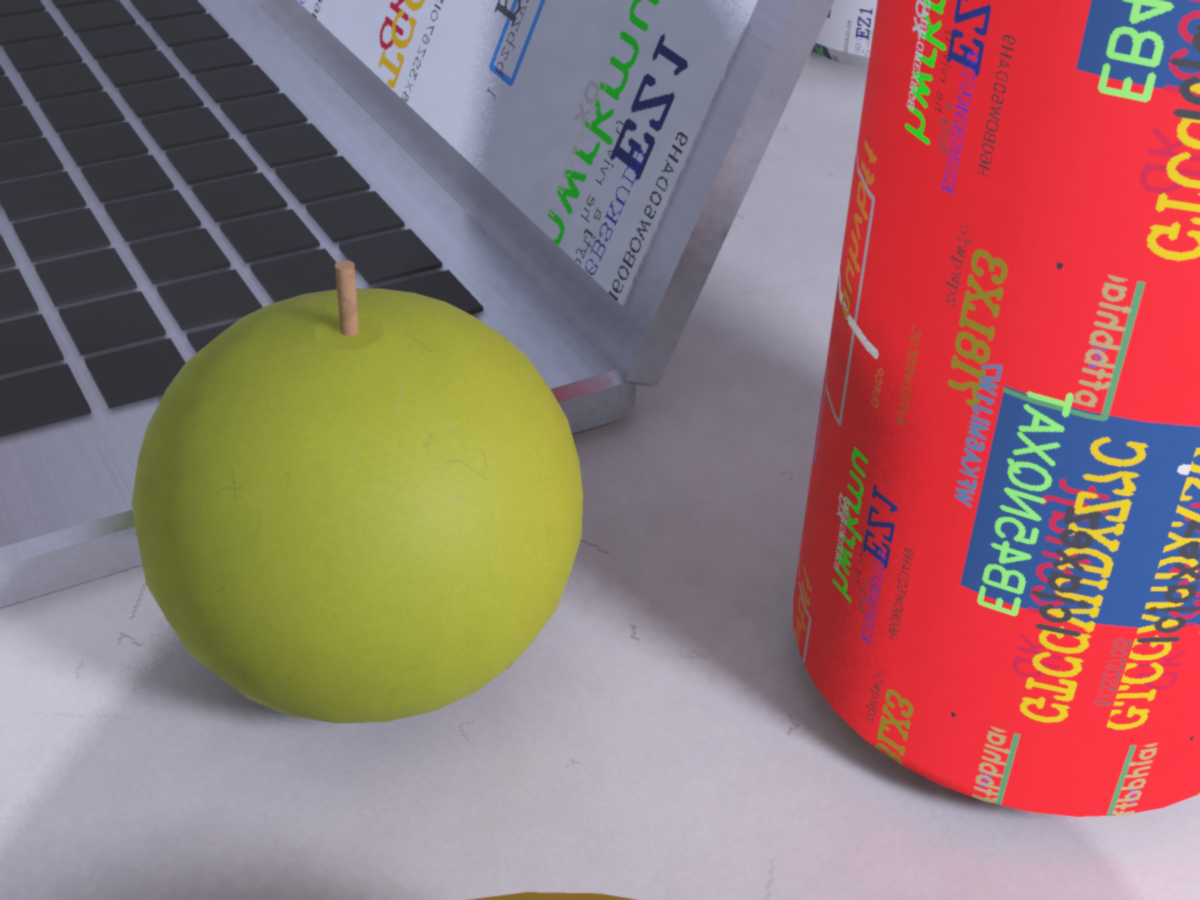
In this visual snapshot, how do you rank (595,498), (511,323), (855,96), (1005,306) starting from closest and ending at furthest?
(1005,306) → (595,498) → (511,323) → (855,96)

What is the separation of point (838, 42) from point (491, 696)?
0.256 meters

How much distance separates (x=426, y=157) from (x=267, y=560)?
0.570 ft

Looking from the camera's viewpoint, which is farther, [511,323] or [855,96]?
[855,96]

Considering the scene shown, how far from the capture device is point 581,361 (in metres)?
0.292

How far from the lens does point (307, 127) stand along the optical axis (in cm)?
36.6

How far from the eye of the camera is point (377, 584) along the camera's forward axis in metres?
0.198

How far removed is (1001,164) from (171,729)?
0.469 ft

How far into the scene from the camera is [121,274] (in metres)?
0.310

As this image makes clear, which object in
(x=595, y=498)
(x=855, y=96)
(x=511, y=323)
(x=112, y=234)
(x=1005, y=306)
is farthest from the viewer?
(x=855, y=96)

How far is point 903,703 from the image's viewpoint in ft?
0.709

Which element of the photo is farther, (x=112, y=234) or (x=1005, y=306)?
(x=112, y=234)

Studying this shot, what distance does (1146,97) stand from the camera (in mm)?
156

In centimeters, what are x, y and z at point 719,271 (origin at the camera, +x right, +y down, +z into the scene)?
(2.6, -3.9, 34.4)

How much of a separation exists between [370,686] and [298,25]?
0.822ft

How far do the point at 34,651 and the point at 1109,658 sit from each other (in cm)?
15.9

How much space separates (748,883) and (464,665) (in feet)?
0.159

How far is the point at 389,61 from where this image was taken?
0.367 meters

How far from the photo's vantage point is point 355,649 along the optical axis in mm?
202

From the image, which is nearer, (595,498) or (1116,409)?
(1116,409)

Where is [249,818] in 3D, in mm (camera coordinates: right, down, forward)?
(-49, 51, 218)

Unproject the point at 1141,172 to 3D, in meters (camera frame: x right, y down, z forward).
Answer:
(0.055, -0.028, 0.160)

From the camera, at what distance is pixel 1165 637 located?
0.641ft
